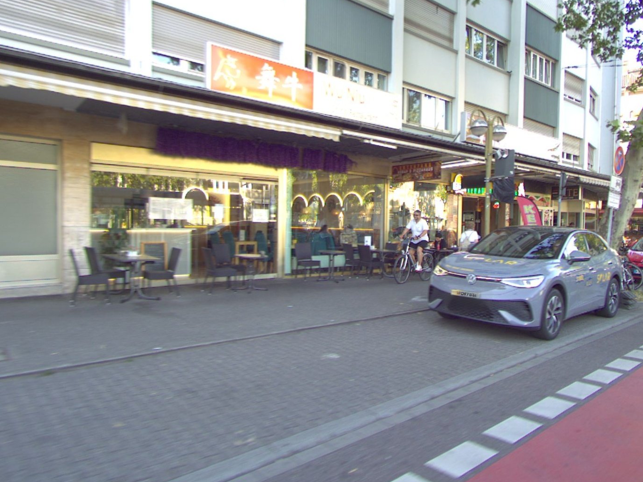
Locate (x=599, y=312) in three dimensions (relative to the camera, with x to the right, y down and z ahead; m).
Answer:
(5.12, 1.27, 8.48)

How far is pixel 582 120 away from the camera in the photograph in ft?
73.0

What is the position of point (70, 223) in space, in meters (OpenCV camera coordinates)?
(-4.55, -0.31, 8.55)

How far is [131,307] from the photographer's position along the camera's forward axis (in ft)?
24.4

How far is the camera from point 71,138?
8502 mm

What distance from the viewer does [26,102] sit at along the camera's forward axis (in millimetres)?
8029

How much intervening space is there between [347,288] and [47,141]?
6.30m

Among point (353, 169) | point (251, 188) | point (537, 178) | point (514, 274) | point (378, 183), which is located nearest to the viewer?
point (514, 274)

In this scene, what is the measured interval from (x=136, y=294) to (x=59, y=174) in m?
2.52

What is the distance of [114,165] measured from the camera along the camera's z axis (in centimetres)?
896

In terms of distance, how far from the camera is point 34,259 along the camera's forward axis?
836 cm

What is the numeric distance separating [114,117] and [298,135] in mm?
4001

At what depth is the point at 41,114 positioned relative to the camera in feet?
26.8

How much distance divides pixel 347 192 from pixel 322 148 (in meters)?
3.74

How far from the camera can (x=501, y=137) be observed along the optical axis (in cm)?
1389

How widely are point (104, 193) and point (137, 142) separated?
6475 millimetres

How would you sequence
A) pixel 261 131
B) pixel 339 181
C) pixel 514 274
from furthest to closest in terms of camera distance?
pixel 339 181, pixel 261 131, pixel 514 274

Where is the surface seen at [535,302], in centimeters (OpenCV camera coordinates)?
(289, 80, 622)

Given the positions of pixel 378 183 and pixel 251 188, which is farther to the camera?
pixel 251 188

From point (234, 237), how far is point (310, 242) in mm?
4297

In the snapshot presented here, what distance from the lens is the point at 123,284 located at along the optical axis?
29.0 feet

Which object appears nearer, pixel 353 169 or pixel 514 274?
pixel 514 274

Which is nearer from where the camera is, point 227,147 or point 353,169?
point 227,147
